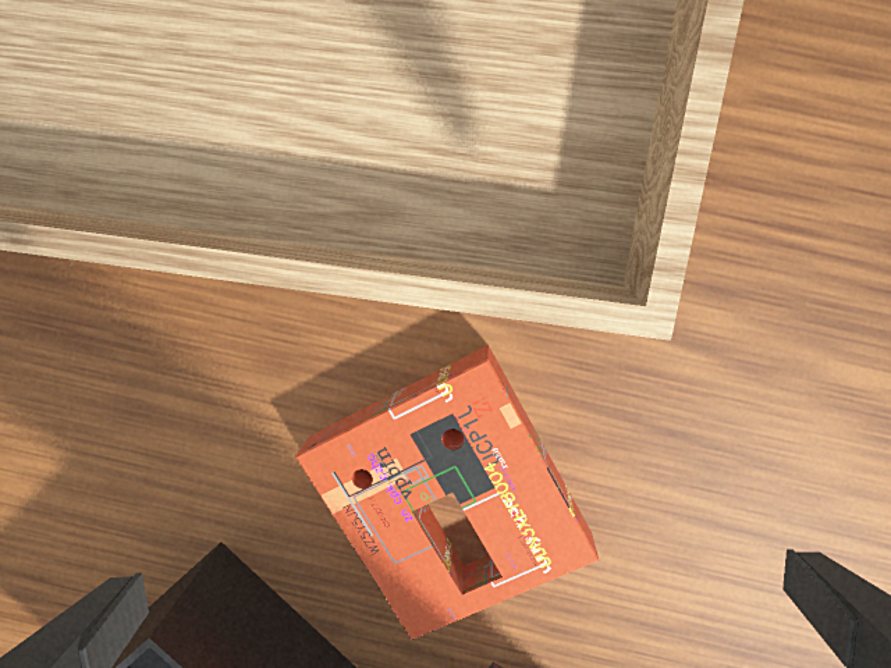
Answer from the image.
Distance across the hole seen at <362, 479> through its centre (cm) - 0.6 cm
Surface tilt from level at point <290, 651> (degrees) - 90°
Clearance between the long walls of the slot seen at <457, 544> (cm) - 1.4 cm
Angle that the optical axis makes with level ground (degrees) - 76°
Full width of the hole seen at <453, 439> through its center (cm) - 0.7 cm
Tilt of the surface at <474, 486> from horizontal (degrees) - 0°
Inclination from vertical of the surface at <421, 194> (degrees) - 90°
